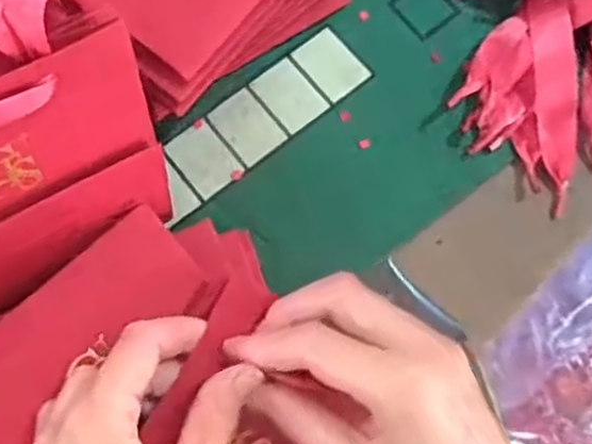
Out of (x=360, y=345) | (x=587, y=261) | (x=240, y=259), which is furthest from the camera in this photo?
(x=587, y=261)

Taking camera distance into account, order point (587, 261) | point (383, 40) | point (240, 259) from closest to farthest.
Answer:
1. point (240, 259)
2. point (383, 40)
3. point (587, 261)

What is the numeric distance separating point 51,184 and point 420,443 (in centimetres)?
18.7

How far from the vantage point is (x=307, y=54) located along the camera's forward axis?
0.429m

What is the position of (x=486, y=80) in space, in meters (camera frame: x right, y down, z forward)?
(0.103, -0.079, 0.419)

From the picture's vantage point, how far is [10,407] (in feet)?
1.114

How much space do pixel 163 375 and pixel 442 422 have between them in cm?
11.5

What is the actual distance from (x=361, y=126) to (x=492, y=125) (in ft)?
0.231

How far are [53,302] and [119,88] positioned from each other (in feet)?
0.365

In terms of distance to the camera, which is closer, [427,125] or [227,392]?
[227,392]

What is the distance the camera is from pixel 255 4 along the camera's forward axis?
0.363m

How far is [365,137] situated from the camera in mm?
420

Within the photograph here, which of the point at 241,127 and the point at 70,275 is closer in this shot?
the point at 70,275

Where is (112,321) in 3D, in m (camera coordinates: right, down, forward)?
(-0.090, 0.048, 0.357)

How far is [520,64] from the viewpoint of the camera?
1.361ft

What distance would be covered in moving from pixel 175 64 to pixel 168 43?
0.012 meters

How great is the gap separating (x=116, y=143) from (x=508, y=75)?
0.717 feet

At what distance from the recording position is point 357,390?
306 mm

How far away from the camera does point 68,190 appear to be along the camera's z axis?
334 millimetres

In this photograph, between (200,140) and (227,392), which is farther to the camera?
(200,140)

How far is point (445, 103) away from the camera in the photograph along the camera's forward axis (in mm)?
424

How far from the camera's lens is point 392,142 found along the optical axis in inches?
16.58

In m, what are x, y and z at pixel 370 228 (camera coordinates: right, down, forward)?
(0.039, 0.002, 0.419)
